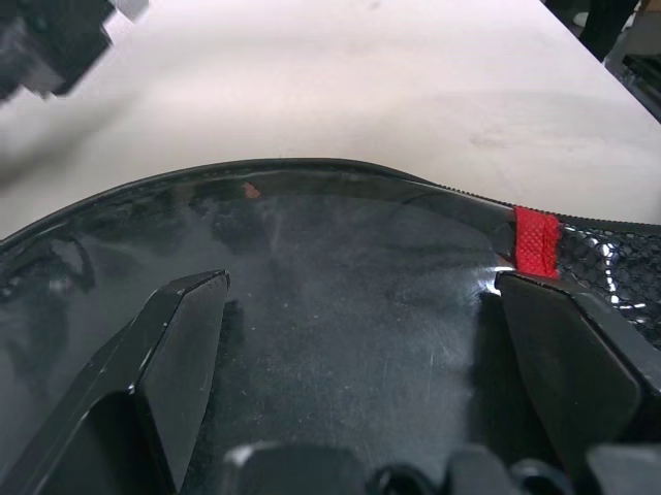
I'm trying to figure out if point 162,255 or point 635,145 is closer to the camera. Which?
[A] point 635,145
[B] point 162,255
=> B
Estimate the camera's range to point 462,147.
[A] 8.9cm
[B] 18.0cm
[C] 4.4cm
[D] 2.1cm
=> B
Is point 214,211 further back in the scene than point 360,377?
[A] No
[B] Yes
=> B
